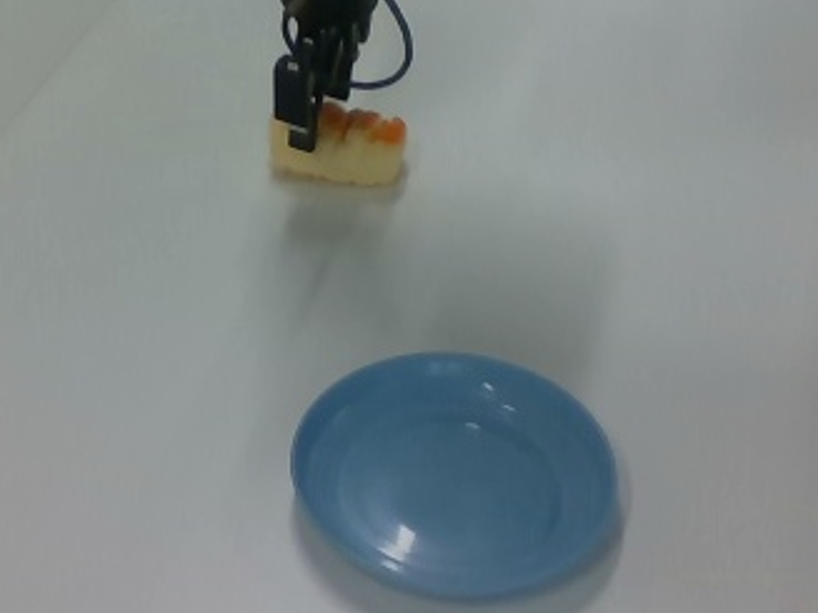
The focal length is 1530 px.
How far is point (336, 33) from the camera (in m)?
1.139
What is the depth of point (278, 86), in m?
1.123
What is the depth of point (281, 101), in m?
1.137
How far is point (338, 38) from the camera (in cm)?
113.6
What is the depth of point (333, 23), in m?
1.107
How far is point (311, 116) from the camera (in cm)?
115.7
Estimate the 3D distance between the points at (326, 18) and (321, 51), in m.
0.031
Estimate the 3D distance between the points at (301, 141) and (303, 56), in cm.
8.8
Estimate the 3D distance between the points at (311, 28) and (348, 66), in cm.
10.9
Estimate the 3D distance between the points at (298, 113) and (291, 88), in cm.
2.1
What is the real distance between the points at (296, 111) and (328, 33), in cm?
6.3
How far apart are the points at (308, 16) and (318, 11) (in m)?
0.009
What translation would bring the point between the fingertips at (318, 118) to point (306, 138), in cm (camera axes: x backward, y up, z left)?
4.0, -1.7, 1.3
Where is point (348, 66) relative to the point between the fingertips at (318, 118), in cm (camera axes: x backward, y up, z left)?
0.6, 4.2, -2.3
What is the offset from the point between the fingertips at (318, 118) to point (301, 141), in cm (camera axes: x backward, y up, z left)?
4.1, -1.9, 1.7
